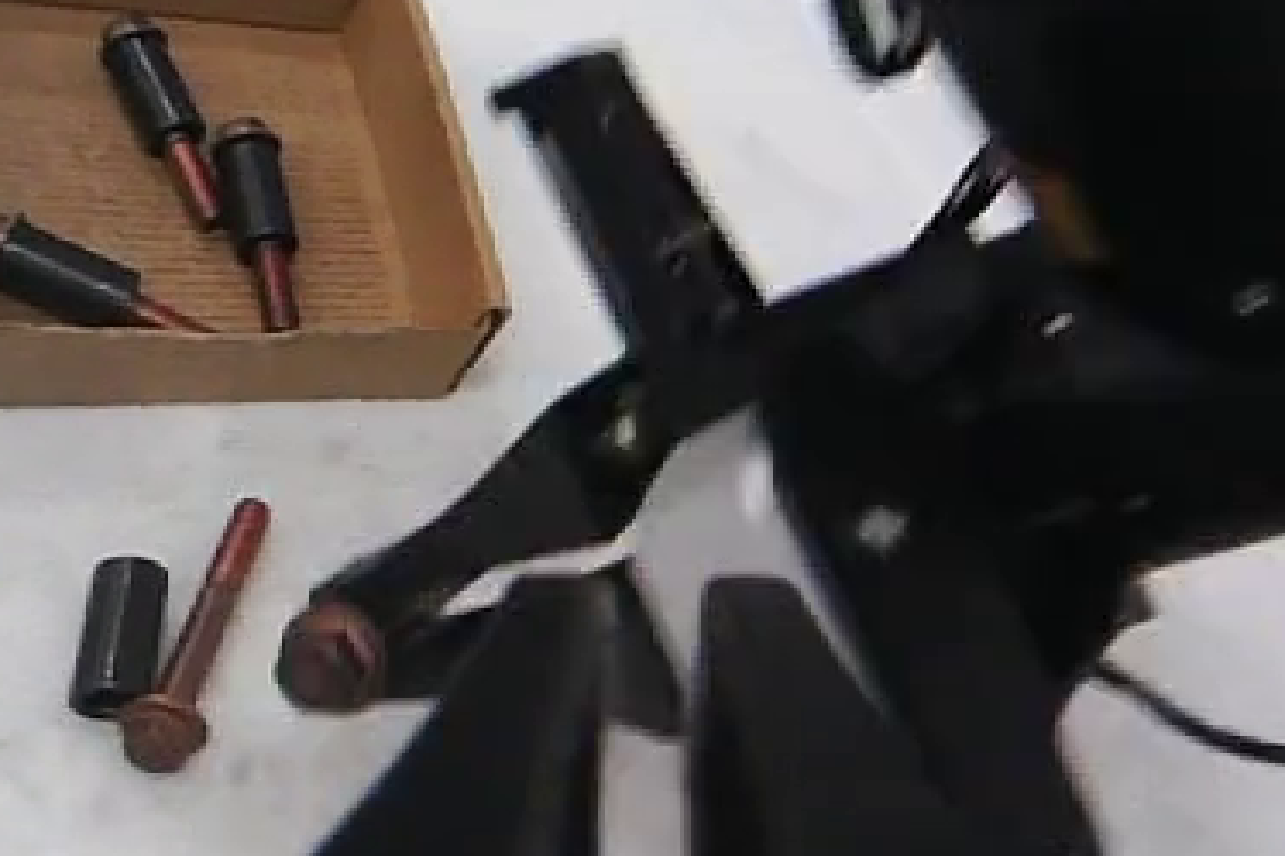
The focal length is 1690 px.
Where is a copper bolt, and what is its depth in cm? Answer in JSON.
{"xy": [166, 727], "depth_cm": 37.6}
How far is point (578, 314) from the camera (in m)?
0.527
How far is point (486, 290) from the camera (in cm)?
46.5
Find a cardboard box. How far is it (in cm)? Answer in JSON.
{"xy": [297, 22], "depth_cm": 55.1}
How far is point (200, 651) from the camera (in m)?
0.395
